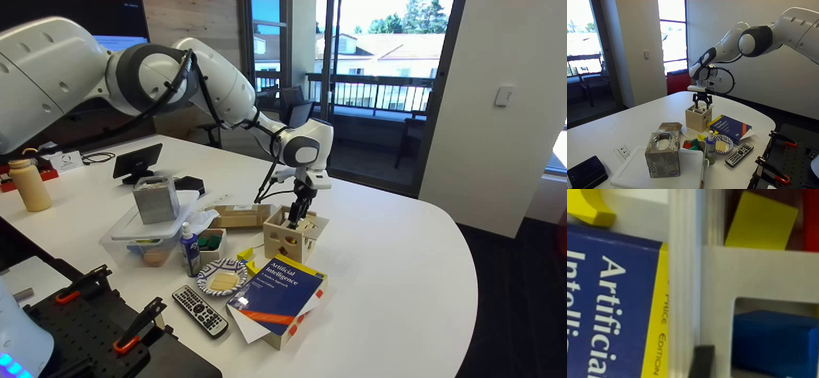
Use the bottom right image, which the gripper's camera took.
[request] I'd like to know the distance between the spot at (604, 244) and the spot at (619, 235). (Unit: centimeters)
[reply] 1.0 centimeters
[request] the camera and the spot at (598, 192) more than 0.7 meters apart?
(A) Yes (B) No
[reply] (B) No
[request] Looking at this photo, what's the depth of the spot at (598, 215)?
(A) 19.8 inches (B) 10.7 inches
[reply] (B) 10.7 inches
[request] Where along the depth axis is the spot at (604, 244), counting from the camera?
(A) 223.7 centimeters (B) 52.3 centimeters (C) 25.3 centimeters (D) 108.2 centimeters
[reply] (C) 25.3 centimeters
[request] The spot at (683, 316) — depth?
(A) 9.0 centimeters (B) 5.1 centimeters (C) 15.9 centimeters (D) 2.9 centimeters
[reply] (C) 15.9 centimeters
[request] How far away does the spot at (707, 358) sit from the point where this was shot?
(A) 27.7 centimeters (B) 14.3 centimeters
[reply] (B) 14.3 centimeters
